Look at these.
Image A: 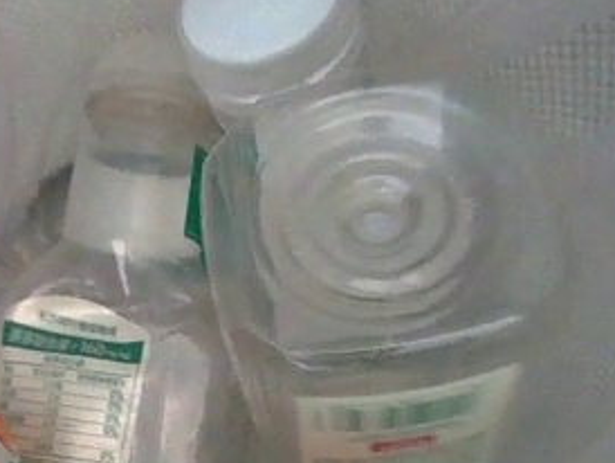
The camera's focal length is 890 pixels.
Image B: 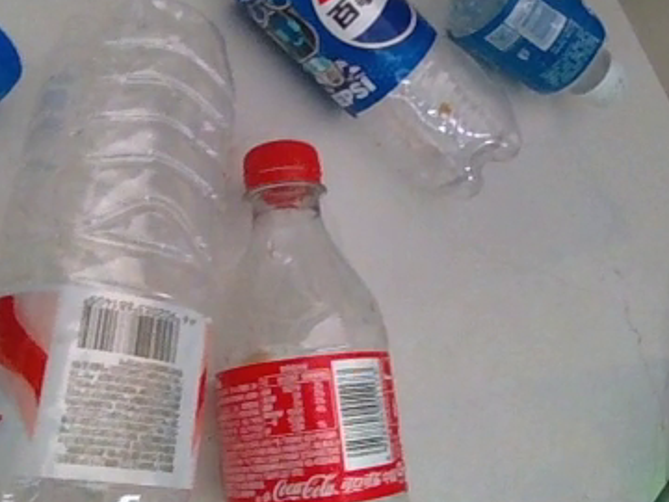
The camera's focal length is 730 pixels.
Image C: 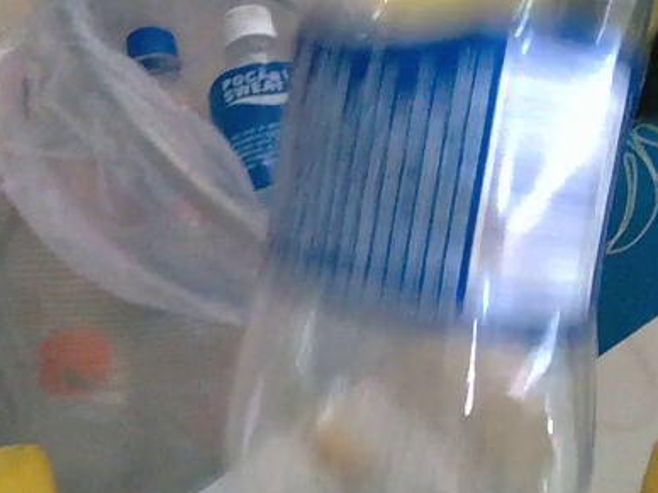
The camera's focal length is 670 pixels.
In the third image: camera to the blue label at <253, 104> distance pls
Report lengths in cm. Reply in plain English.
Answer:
33.4 centimetres, roughly.
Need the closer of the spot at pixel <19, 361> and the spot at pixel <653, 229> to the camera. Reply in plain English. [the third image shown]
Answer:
Should be the spot at pixel <19, 361>.
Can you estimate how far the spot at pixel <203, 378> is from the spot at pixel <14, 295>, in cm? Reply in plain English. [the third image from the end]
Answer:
They're about 5.7 centimetres apart.
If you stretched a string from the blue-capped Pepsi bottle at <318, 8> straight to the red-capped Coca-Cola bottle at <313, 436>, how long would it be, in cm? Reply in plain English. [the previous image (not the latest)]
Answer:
I'd say 17.1 centimetres.
